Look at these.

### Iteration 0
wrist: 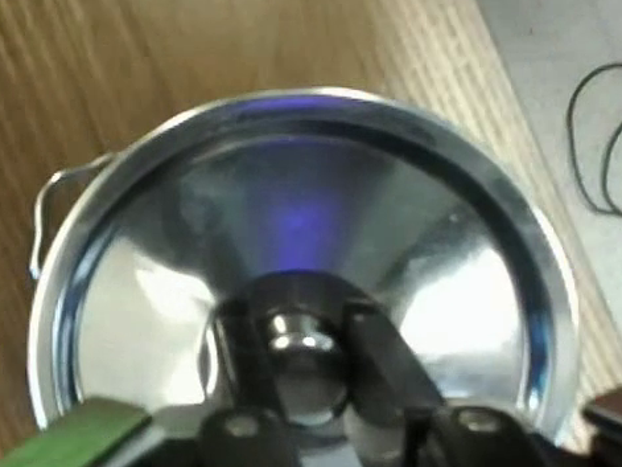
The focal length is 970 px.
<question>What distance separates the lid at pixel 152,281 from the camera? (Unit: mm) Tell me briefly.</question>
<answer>Maybe 188 millimeters.</answer>
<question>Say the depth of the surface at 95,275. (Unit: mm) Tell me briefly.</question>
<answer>I'd say 186 millimeters.</answer>
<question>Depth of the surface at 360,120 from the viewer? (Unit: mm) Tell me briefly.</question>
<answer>Estimated at 188 millimeters.</answer>

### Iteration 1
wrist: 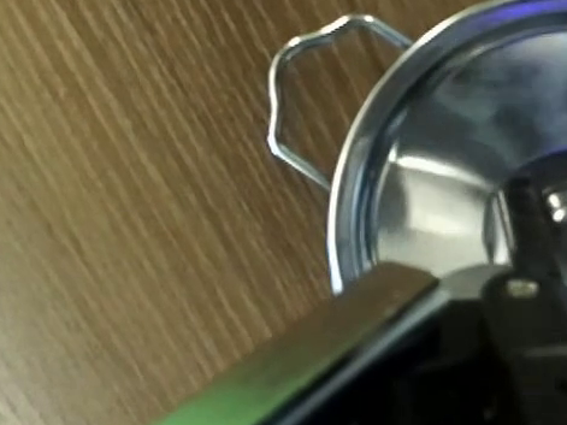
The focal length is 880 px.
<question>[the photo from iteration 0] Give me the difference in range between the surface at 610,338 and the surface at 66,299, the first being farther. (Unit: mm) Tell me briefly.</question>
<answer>Estimated 86 millimeters.</answer>
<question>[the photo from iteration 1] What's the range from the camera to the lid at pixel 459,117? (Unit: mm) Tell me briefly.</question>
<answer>178 millimeters, roughly.</answer>
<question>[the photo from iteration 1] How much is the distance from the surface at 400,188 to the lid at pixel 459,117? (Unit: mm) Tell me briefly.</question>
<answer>Close to 20 millimeters.</answer>
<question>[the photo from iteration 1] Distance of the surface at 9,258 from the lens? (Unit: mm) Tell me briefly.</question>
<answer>About 234 millimeters.</answer>
